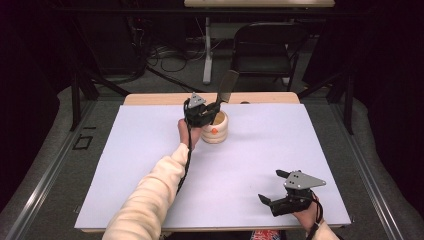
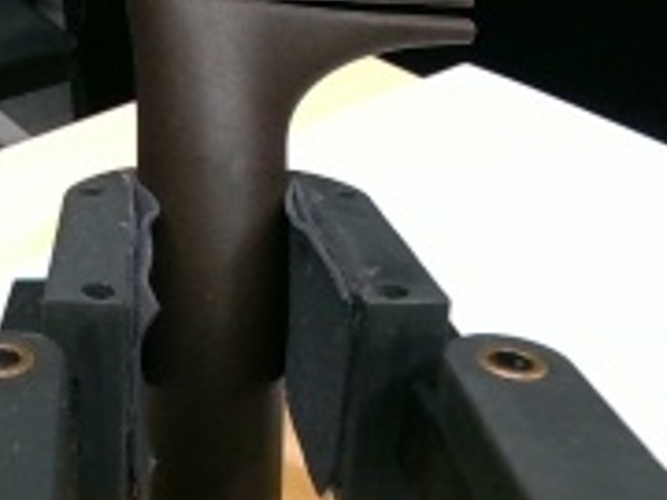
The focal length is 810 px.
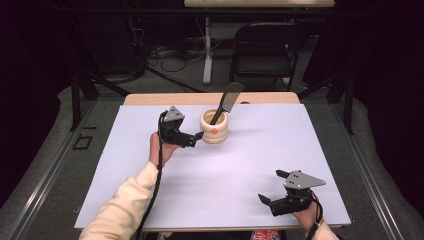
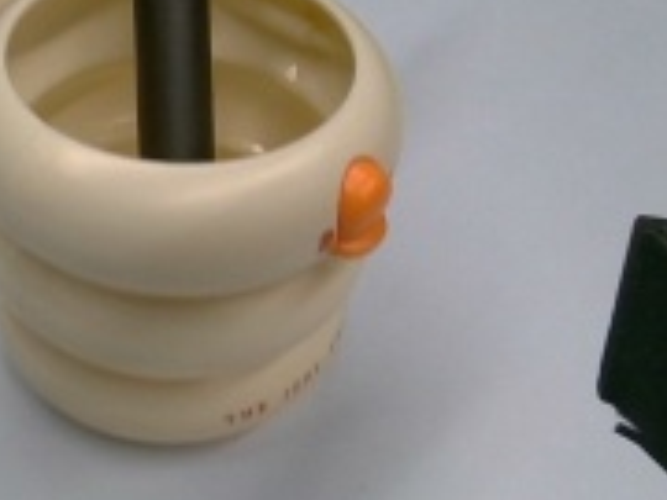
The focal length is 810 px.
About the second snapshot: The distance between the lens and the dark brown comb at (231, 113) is 9.9 cm.
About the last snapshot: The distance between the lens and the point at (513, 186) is 31.3 cm.
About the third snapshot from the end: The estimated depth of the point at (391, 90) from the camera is 45.0 cm.
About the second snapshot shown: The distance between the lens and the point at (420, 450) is 8.3 cm.
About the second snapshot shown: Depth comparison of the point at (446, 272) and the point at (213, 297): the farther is the point at (446, 272).
